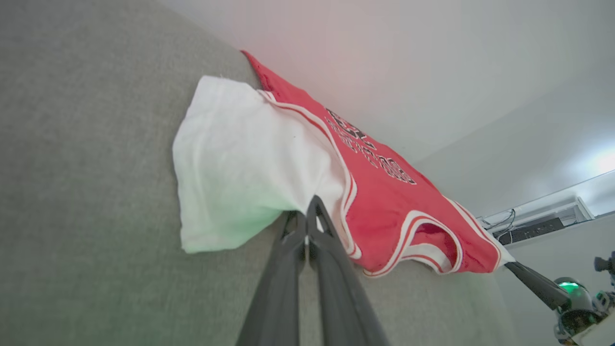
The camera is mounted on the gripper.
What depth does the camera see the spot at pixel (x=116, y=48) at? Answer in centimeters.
18.8 centimeters
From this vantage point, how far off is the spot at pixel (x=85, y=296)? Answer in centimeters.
10.7 centimeters
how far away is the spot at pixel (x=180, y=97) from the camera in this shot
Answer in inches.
7.9 inches
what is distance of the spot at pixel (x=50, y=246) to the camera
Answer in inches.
4.2 inches
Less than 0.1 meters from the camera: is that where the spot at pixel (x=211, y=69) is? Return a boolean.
false
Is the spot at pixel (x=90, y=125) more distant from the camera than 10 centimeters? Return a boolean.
true
